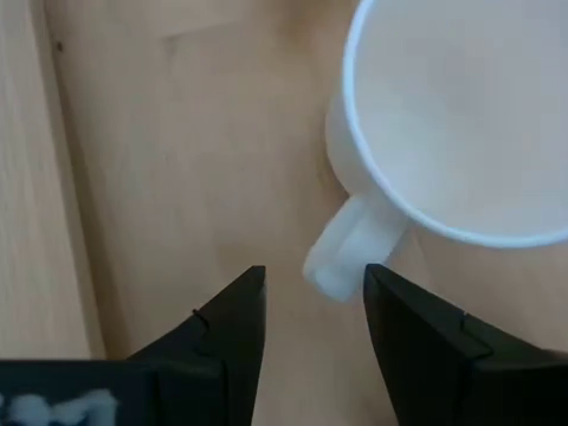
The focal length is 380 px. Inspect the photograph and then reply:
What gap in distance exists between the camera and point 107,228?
16.1 cm

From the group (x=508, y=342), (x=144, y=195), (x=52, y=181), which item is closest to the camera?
(x=508, y=342)

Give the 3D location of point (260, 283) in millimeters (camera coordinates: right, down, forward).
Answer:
(-6, 17, 91)

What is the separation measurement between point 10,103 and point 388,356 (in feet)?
0.44

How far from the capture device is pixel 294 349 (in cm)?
16.5

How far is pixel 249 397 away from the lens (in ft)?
0.26

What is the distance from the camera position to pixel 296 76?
180 millimetres

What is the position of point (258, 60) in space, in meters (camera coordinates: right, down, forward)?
(-0.012, -0.071, 0.178)

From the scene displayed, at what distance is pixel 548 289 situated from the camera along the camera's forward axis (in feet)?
0.60

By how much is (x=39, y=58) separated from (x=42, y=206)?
5.0 cm

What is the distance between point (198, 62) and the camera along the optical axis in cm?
17.4

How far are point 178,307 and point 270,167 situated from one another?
0.239 feet

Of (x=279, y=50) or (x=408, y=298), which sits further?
(x=279, y=50)

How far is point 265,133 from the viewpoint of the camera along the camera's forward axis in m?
0.17

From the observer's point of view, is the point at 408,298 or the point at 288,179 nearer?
the point at 408,298

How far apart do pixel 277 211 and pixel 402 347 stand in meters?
0.10

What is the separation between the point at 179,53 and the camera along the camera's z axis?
0.570 feet

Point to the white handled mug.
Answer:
(501, 113)
